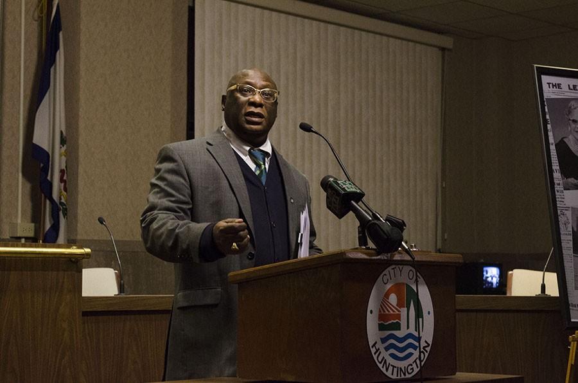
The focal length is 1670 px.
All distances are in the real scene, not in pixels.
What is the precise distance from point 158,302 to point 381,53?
838 centimetres

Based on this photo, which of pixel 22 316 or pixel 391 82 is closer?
pixel 22 316

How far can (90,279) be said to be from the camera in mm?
8048

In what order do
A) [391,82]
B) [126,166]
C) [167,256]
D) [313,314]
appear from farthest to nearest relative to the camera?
[391,82] > [126,166] > [167,256] > [313,314]

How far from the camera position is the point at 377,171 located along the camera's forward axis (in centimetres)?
1432

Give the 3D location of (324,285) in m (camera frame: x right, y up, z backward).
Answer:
(0.07, -0.18, -3.15)

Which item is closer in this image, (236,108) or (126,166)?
(236,108)

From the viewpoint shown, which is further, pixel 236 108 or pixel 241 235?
pixel 236 108

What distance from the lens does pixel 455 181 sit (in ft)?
50.8

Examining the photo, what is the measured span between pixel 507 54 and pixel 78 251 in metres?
11.4

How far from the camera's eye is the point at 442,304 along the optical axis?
342 centimetres

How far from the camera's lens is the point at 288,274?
333cm

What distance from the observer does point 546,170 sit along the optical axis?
5048 millimetres

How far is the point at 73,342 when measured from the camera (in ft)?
16.1

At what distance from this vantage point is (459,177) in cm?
1553

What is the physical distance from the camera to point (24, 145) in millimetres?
10818

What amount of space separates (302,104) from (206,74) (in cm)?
132

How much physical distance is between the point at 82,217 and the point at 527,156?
18.8ft

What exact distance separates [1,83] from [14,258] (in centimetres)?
616

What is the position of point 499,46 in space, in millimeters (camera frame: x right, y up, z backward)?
(1987, 1364, -15713)

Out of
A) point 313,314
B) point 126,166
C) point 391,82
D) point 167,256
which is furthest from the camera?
point 391,82

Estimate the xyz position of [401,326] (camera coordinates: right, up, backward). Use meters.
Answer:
(0.22, -0.26, -3.26)

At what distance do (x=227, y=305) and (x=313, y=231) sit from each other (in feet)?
2.65
